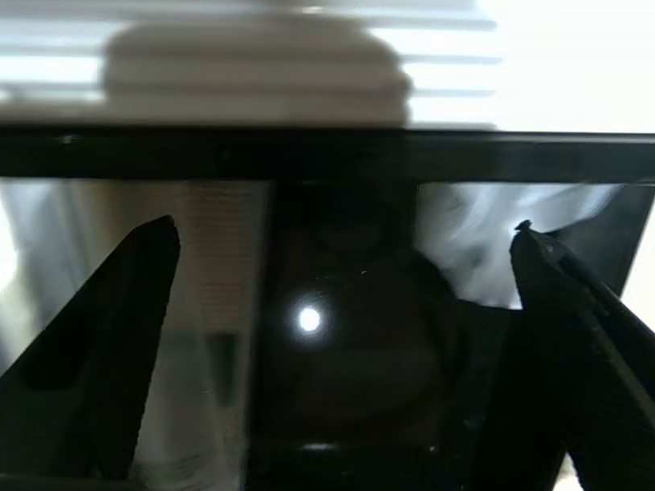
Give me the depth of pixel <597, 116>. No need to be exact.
10 centimeters
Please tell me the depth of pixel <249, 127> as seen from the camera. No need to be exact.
9 centimeters
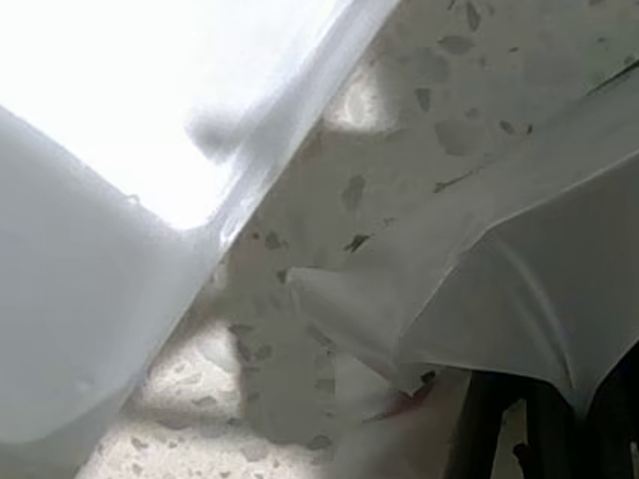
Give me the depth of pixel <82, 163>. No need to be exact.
29 centimeters
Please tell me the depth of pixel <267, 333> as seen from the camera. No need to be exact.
16 centimeters
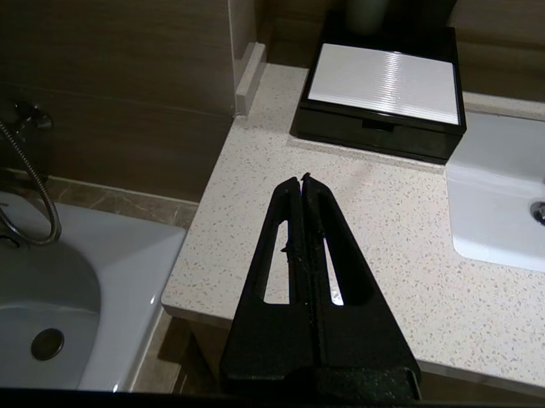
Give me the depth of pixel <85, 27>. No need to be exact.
50 centimeters
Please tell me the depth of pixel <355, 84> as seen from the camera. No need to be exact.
52 centimeters
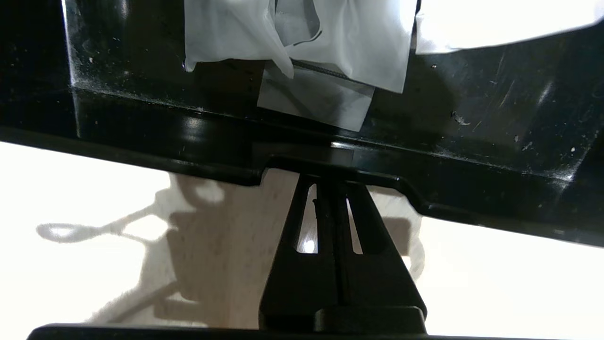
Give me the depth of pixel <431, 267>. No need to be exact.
16 centimeters
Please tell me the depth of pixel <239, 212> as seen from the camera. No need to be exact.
15 centimeters
